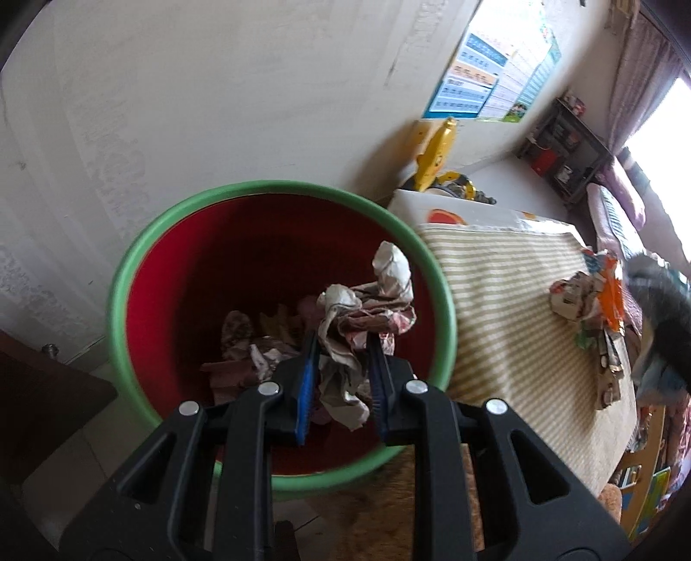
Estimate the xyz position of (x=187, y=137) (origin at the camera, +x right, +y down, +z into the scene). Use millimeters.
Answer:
(-206, -177, 273)

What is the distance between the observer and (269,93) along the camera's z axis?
303mm

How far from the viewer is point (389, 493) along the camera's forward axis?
112 millimetres

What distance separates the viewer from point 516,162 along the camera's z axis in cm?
176.9

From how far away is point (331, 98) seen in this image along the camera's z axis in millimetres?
381

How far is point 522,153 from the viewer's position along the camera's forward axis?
6.053 feet

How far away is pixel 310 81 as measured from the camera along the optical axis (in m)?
0.33

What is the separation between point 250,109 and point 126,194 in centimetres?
21.1

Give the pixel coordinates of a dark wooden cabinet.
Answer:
[42, 388]

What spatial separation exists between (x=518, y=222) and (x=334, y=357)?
40.4 cm

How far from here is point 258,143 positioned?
37.1cm

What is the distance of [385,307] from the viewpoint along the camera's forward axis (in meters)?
0.11

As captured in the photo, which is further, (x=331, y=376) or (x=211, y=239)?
(x=211, y=239)

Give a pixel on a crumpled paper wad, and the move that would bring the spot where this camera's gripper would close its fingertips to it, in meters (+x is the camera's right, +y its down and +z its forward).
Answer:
(367, 319), offset (0.009, -0.016, -0.028)

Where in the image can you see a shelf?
(565,151)

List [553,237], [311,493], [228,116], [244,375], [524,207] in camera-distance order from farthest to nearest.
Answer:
[524,207] > [553,237] > [228,116] > [244,375] > [311,493]

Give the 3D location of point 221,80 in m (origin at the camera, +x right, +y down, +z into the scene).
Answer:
(-0.150, -0.235, 0.239)

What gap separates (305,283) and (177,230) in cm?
16.9

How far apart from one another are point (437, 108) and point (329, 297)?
2.357 feet

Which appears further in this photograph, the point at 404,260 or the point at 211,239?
the point at 211,239
